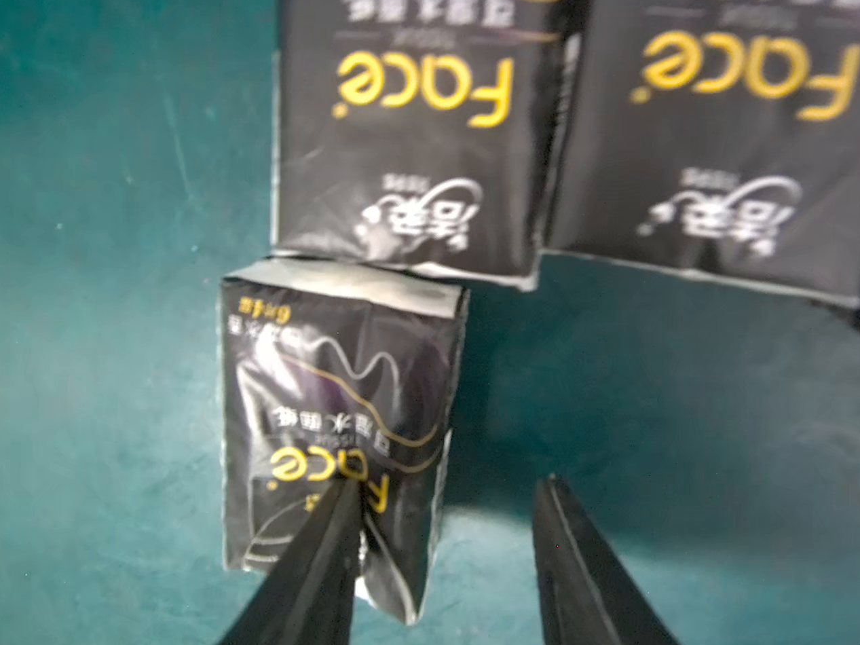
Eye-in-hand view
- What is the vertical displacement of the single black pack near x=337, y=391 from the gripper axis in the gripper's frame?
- In the wrist camera image, the vertical offset of the single black pack near x=337, y=391 from the gripper's pointing line is 31 mm up.
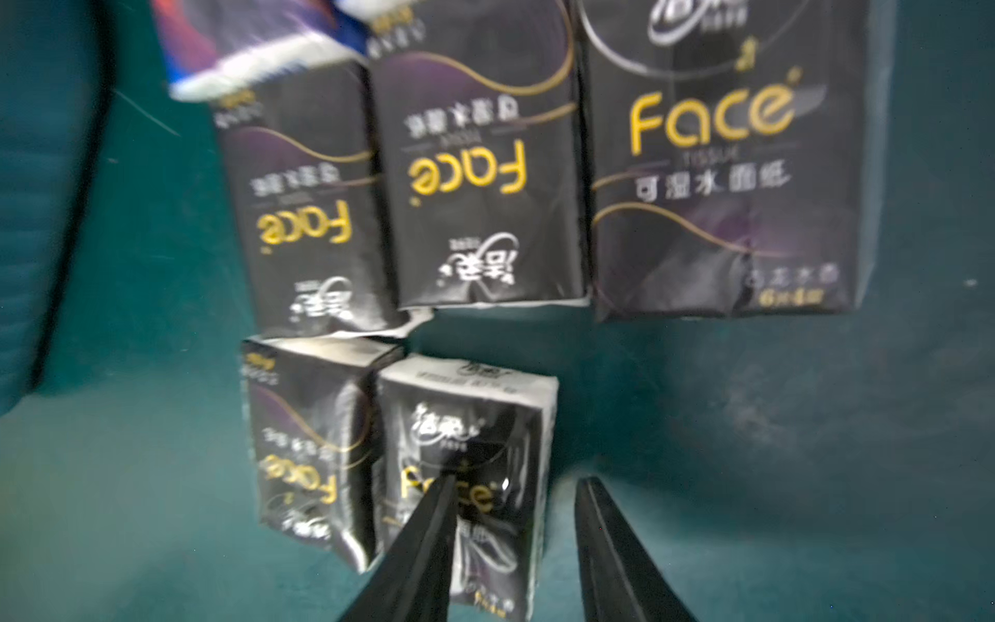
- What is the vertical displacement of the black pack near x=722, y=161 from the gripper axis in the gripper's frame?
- In the wrist camera image, the vertical offset of the black pack near x=722, y=161 from the gripper's pointing line is 82 mm up.
